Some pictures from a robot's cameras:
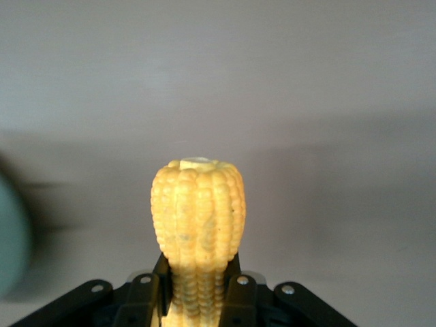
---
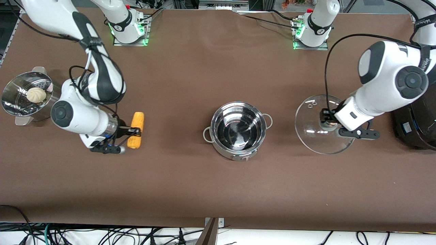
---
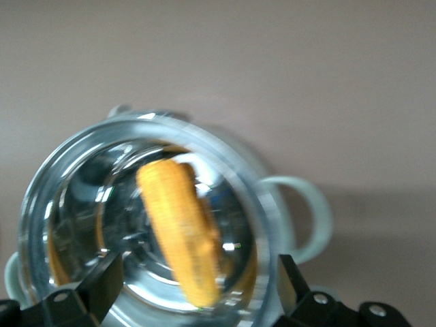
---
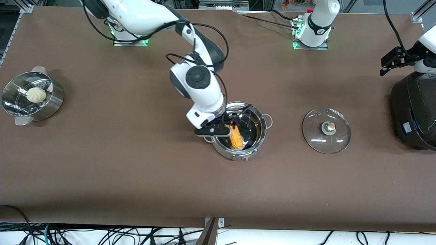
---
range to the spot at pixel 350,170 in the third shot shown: 0.309 m
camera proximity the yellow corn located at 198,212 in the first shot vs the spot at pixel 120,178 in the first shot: The yellow corn located at 198,212 in the first shot
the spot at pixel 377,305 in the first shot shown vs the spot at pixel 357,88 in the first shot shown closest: The spot at pixel 357,88 in the first shot shown
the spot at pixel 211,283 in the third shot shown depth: 0.249 m
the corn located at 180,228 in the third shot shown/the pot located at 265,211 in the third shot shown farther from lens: The corn
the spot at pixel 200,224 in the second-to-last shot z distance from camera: 0.248 m
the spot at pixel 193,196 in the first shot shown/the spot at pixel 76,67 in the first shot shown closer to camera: The spot at pixel 193,196 in the first shot shown
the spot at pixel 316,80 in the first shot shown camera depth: 0.258 m
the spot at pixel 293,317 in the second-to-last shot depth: 0.092 m
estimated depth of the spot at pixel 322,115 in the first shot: 0.266 m
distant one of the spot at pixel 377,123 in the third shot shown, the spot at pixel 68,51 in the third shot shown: The spot at pixel 68,51 in the third shot shown
